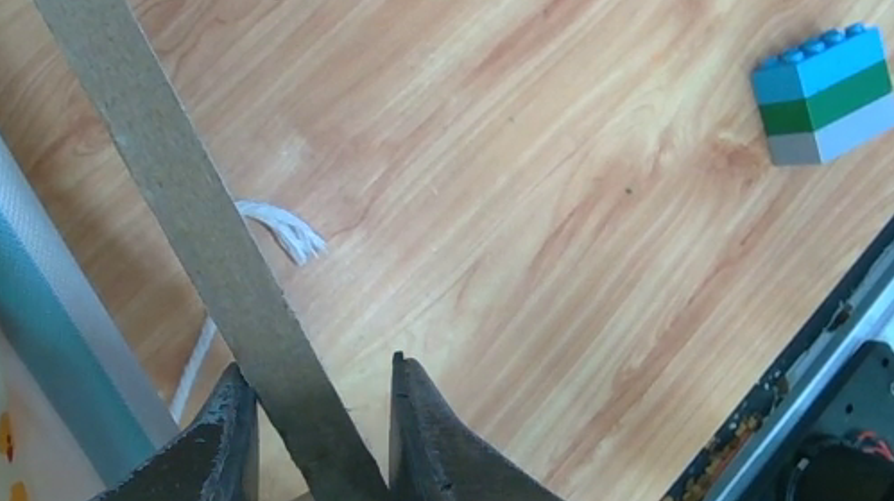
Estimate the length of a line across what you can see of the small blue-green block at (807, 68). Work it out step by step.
Real size ≈ 7.3 cm
Endpoints: (755, 92), (880, 35)
Apparent size = sqrt((880 - 755)^2 + (92 - 35)^2) = 137 px
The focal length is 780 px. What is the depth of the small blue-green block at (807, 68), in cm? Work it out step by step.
Depth = focal length * real size / apparent size = 780 * 7.3 / 137 = 41.6 cm
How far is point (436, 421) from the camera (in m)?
0.11
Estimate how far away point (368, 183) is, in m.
0.38
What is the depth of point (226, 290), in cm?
12.1
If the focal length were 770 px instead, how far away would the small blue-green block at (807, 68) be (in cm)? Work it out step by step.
Depth = focal length * real size / apparent size = 770 * 7.3 / 137 = 41.0 cm
